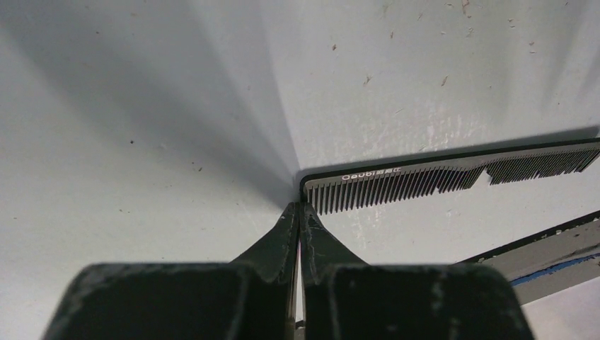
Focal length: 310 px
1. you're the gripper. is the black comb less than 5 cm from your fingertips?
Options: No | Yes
Yes
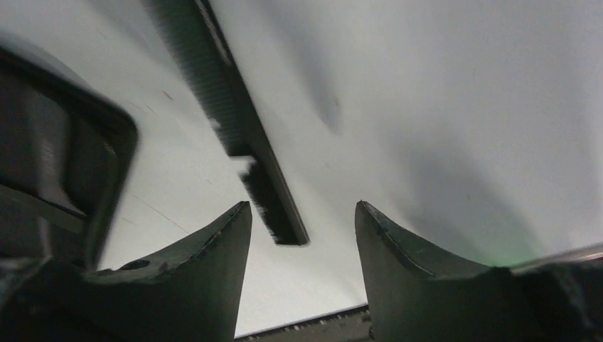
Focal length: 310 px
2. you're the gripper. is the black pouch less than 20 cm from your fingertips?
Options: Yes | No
Yes
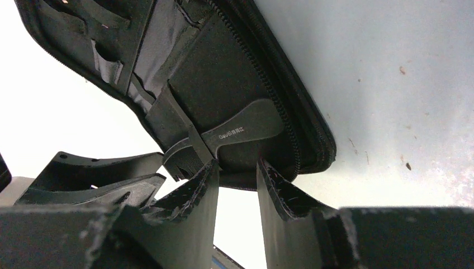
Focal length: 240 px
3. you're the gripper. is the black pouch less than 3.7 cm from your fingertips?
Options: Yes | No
No
